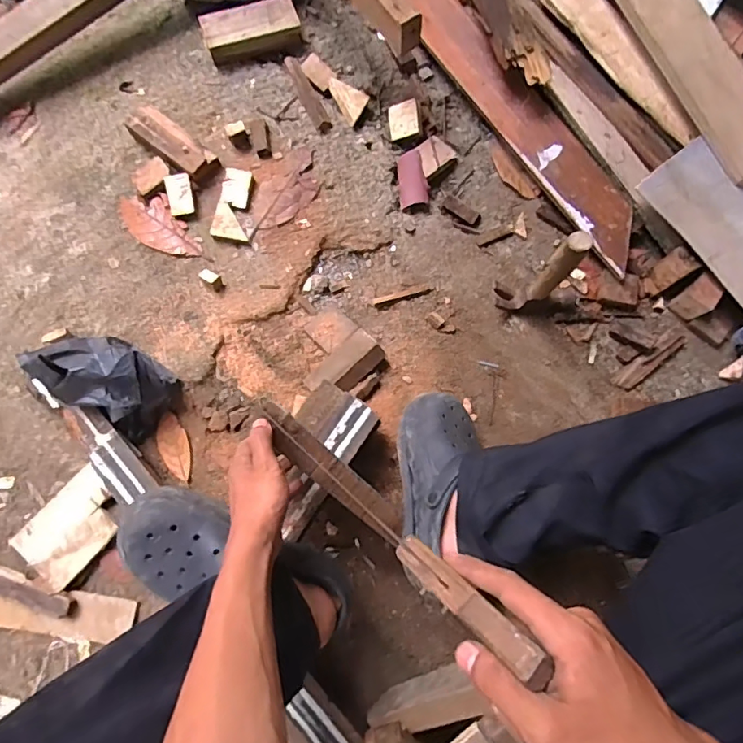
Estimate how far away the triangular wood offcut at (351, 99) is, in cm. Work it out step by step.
Opposite edges: (328, 81), (368, 103)
Real size ~ 7.5 cm
Apparent size = sqrt((368 - 328)**2 + (103 - 81)**2) = 46 px
Focal length ~ 510 px
Depth = focal length * real size / apparent size = 510 * 7.5 / 46 = 83.2 cm
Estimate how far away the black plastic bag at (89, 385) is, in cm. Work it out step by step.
Opposite edges: (19, 355), (156, 430)
Real size ~ 21.5 cm
Apparent size = sqrt((156 - 19)**2 + (430 - 355)**2) = 156 px
Depth = focal length * real size / apparent size = 510 * 21.5 / 156 = 70.3 cm
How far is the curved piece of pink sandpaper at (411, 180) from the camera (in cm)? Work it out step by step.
Opposite edges: (409, 150), (415, 207)
Real size ~ 9.0 cm
Apparent size = sqrt((415 - 409)**2 + (207 - 150)**2) = 57 px
Depth = focal length * real size / apparent size = 510 * 9.0 / 57 = 80.5 cm
